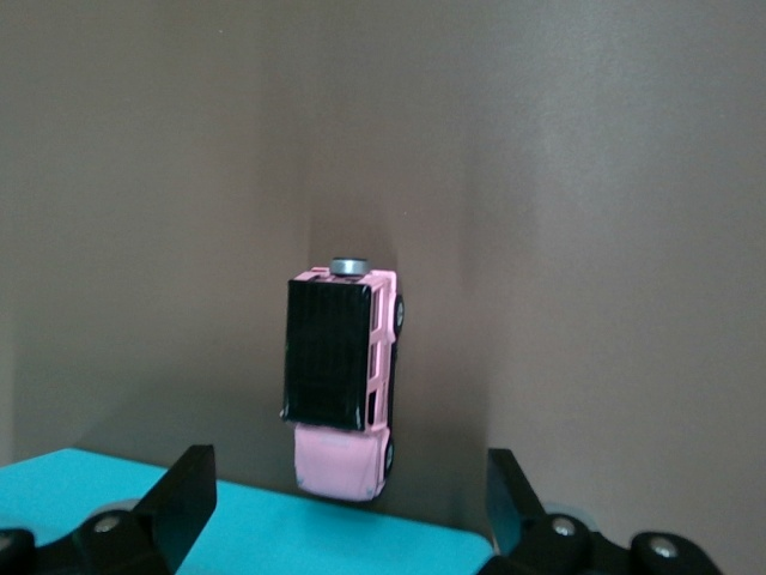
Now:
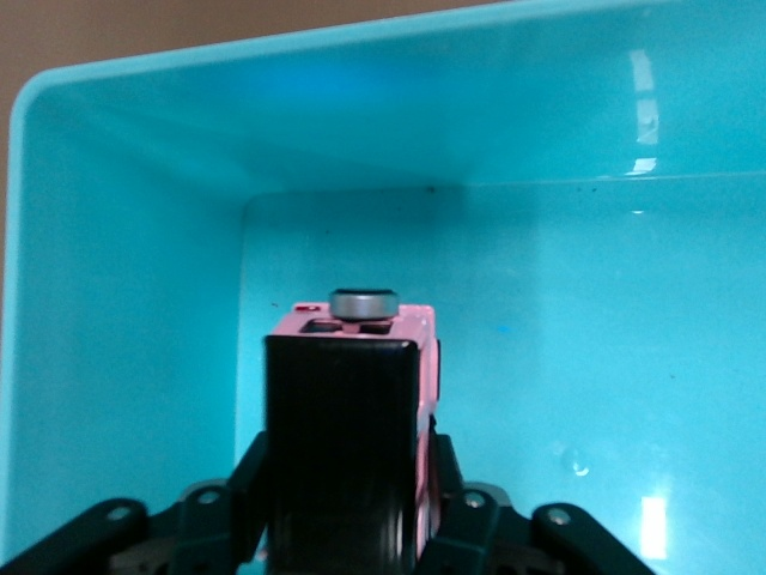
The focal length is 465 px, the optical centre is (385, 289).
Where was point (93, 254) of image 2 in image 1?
out of view
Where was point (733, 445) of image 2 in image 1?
out of view
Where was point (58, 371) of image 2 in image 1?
out of view
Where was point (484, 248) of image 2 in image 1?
hidden
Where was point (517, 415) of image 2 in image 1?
out of view
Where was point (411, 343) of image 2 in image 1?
moved
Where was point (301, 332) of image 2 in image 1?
moved
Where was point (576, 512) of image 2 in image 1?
on the gripper
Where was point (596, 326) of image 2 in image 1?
out of view
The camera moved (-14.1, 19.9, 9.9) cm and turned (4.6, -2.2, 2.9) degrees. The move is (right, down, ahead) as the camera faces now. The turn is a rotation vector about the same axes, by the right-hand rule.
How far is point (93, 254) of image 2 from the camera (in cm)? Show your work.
In image 1: out of view, so can't triangulate
Estimated depth ≈ 14.7 cm
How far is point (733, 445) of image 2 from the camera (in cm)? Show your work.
In image 1: out of view, so can't triangulate
Estimated depth ≈ 16.6 cm
